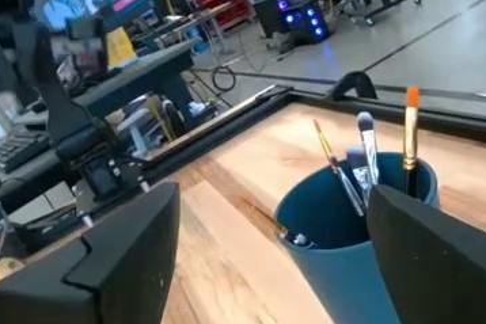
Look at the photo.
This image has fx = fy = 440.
How far does the camera sit from the cup at pixel x=349, y=225?
[1] 46.2cm
[2] 27.2cm
Answer: 2
Do you need to move left to be aligned with the cup at pixel x=349, y=225?
[1] No
[2] Yes
Answer: 1
Looking at this wrist-camera photo, should the end effector go up or down to be pointed right at the cup at pixel x=349, y=225?
[1] up
[2] down
Answer: 2
